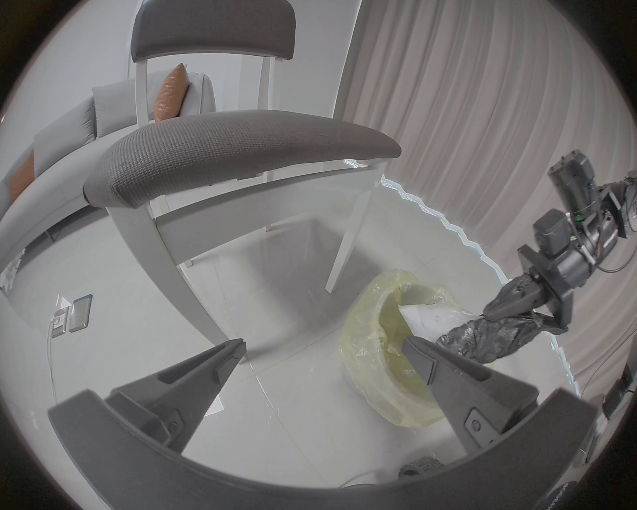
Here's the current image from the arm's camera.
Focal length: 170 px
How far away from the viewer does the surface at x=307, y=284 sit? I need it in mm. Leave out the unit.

556

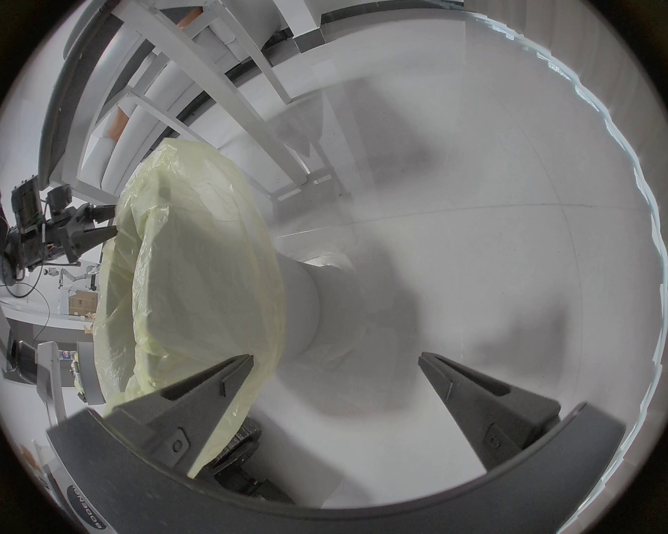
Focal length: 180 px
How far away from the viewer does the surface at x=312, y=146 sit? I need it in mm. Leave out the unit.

357

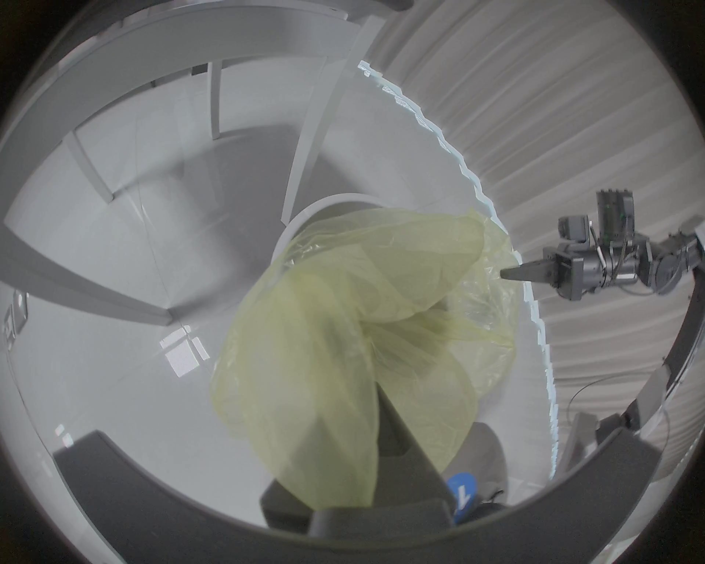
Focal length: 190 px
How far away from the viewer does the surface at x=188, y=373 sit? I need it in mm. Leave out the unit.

267

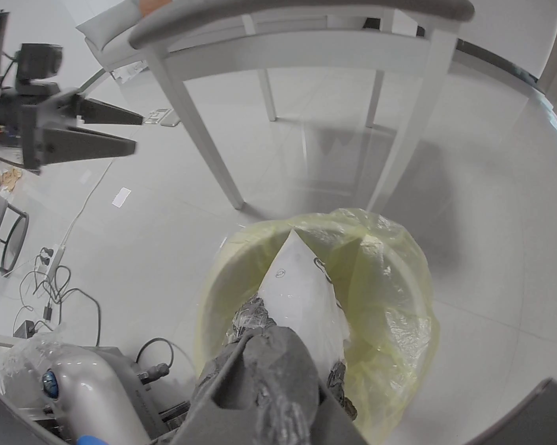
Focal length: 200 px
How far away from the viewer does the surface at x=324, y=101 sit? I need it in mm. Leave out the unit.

710

